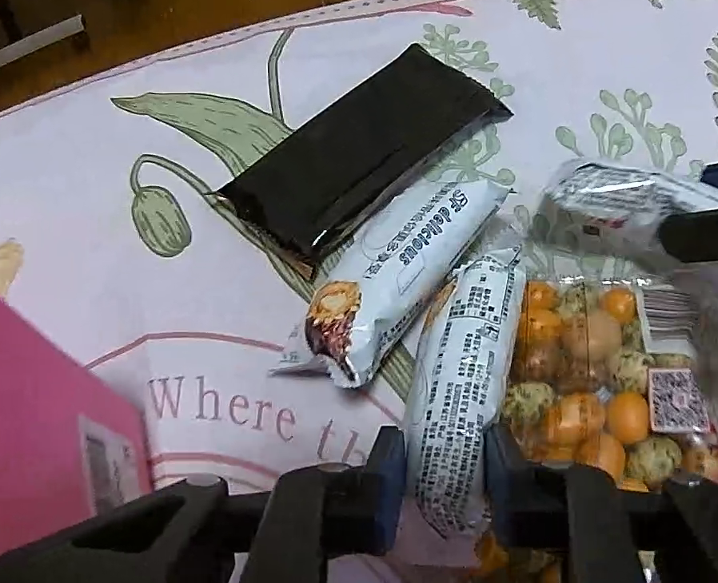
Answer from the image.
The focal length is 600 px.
Q1. How far is the point at (181,380) from me, looking through this camera?
A1. 217 millimetres.

Q2. How much distance separates the camera from the point at (625,345)?
A2. 183 millimetres.

Q3. Which is closer to the camera if you compare the point at (708,362) and the point at (592,421)?
A3. The point at (592,421).

